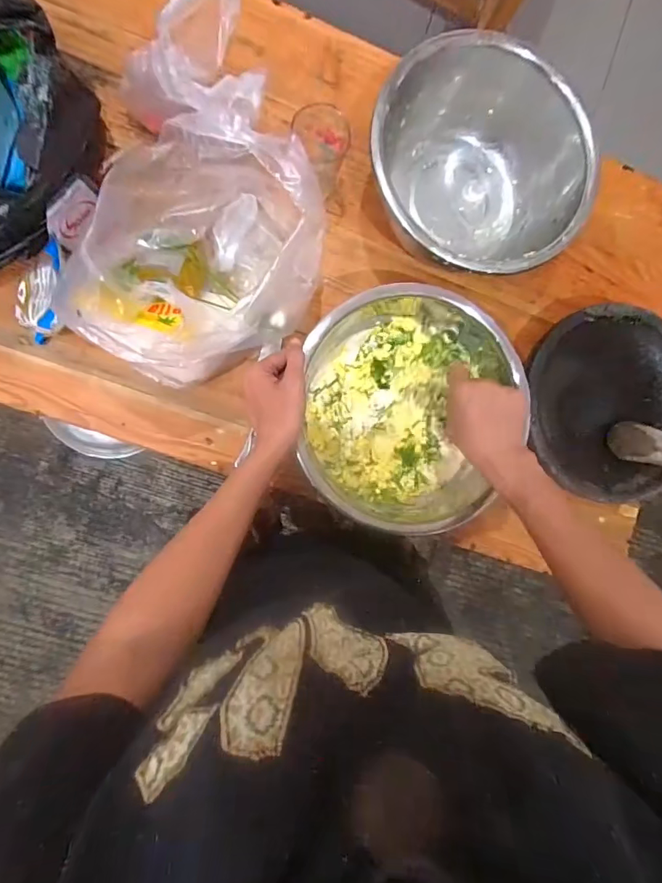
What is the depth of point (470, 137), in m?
0.50
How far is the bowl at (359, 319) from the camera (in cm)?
54.8
